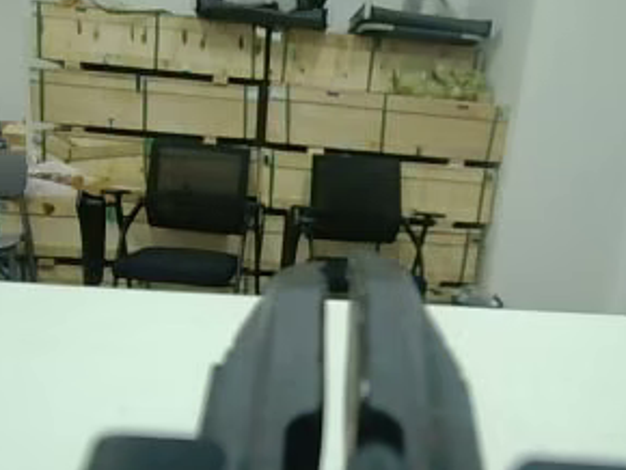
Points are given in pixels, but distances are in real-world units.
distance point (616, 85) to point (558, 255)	0.76m
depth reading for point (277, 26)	3.17m
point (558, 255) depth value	2.94m
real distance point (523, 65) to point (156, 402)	2.75m
